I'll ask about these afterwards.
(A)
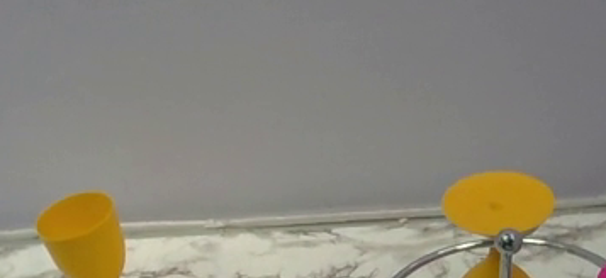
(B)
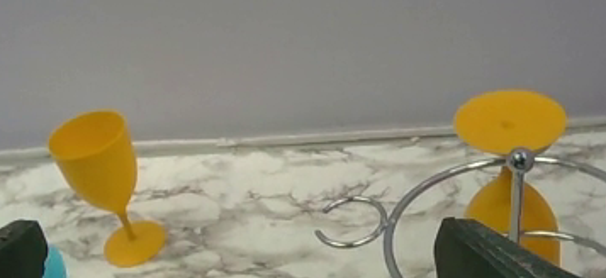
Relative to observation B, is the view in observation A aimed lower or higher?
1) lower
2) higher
2) higher

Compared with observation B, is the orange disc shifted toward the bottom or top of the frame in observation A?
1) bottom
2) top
1) bottom

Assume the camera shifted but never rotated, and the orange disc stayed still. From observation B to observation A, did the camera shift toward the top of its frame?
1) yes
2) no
1) yes

